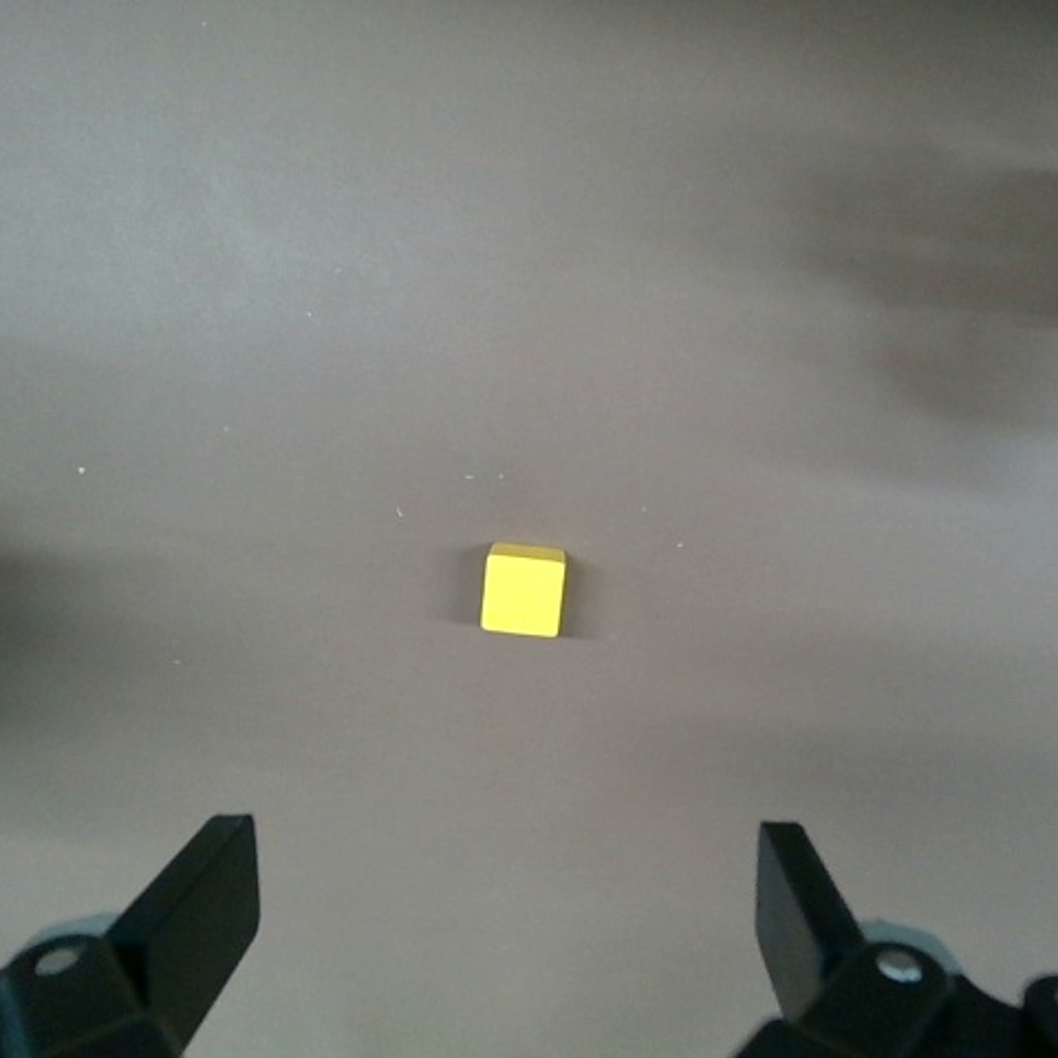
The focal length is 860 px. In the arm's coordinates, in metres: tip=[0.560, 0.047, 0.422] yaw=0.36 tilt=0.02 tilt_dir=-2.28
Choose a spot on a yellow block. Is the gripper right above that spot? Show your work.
Yellow block: pixel (525, 578)
Going straight down, the gripper lands at: (558, 547)
Offset right in the image ~ -0.019 m
Offset up in the image ~ -0.013 m
Image right, in the arm's axes = (cos(yaw), sin(yaw)) = (cos(0.36), sin(0.36)) = (0.936, 0.352)
Image up, in the arm's axes = (-sin(yaw), cos(yaw)) = (-0.352, 0.936)
Move = offset right * image right + offset up * image up = -0.019 * (0.936, 0.352) + (-0.013) * (-0.352, 0.936) = (-0.013, -0.019) m
Goal = tip + move = (0.560, 0.047) + (-0.013, -0.019) = (0.547, 0.028) m
Length of the move = sqrt((-0.013)**2 + (-0.019)**2) = 0.023 m
Lined up (within 0.02 m)? 0.023 >= 0.02, so no
